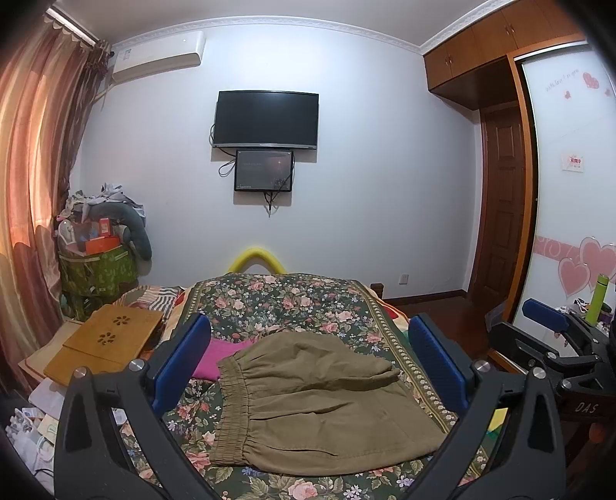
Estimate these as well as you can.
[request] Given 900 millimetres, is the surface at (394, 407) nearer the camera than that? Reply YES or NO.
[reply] YES
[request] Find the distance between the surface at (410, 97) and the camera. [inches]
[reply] 64.9
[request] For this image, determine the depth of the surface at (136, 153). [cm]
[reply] 136.4
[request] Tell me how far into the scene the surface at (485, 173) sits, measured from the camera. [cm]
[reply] 181.3
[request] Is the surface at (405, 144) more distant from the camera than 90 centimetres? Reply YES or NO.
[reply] YES
